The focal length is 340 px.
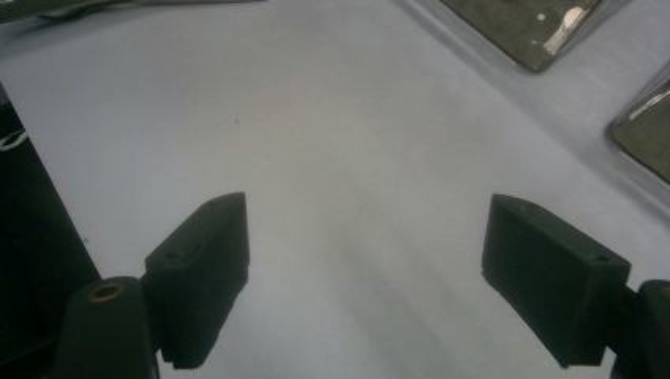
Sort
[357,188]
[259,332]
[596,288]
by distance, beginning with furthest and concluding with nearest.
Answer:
1. [357,188]
2. [259,332]
3. [596,288]

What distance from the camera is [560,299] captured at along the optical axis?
6.9 centimetres

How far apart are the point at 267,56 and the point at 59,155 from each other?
5.50 inches

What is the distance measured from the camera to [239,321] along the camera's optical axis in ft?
0.559

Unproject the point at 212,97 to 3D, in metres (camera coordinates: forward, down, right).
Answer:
(0.215, -0.058, -0.076)

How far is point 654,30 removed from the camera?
21.9 centimetres

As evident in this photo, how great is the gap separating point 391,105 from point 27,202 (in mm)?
230

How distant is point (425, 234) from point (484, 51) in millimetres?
128

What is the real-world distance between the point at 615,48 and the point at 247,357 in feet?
0.928

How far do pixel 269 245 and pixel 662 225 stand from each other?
20.7cm

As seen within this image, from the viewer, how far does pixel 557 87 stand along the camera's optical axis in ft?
0.683

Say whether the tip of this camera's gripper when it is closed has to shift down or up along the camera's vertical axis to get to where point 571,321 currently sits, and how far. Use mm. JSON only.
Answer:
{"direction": "down", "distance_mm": 19}

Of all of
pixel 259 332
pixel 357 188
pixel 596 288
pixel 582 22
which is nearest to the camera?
pixel 596 288

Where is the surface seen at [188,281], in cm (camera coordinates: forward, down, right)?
(6.6, 1.8, -2.8)

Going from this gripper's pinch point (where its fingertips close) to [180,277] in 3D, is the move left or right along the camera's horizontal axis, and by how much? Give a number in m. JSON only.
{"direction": "left", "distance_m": 0.038}

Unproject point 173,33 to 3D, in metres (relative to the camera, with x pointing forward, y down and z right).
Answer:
(0.232, -0.106, -0.110)

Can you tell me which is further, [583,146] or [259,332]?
[583,146]

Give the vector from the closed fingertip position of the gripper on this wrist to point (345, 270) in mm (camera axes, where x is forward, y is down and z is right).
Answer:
(65, 35, -3)

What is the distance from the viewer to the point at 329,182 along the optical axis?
0.634 ft

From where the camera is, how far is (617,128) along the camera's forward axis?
19.3 centimetres

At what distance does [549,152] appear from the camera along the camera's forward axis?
19.5 cm

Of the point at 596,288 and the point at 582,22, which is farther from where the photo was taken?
the point at 582,22

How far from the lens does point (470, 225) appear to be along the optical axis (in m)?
0.183

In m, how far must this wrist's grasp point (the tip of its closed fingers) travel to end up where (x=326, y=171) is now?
0.086

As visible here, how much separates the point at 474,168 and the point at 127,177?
0.653ft

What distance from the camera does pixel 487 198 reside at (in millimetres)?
187
